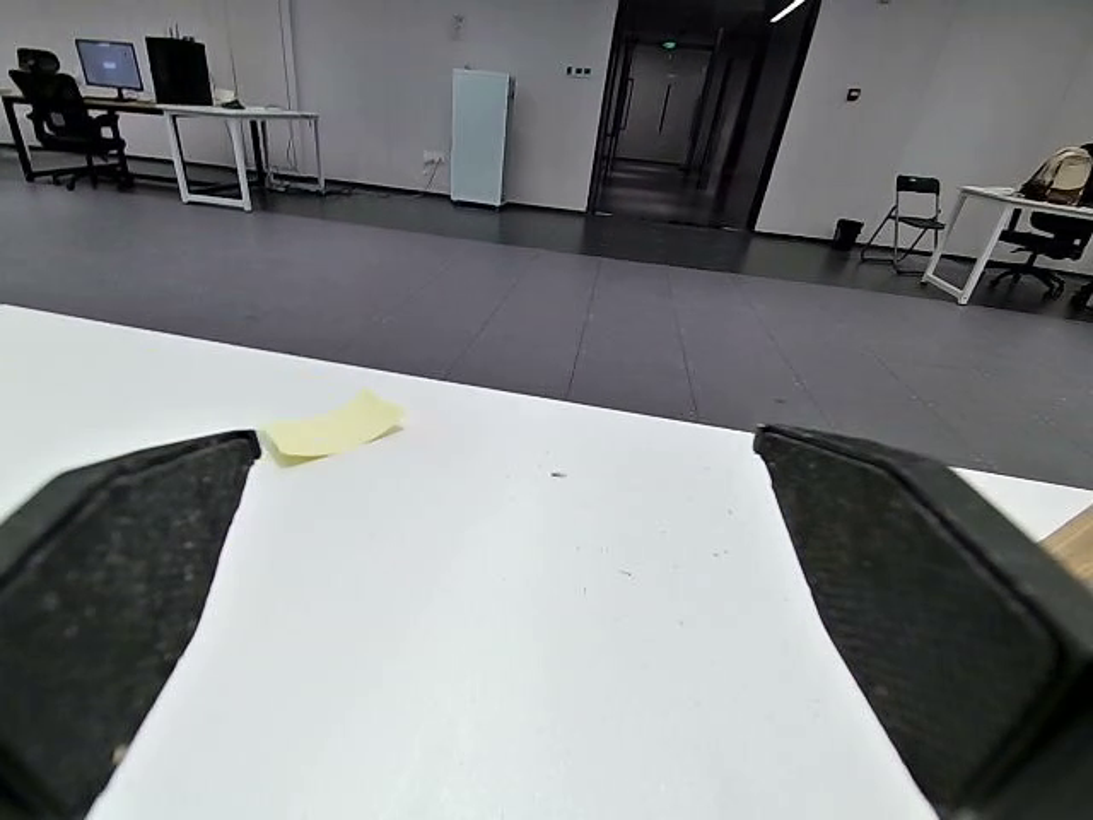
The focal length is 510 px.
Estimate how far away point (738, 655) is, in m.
0.25
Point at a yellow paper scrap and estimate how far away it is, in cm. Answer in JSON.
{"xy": [359, 422], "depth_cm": 39.2}
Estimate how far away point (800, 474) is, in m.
0.08
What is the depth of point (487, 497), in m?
0.33
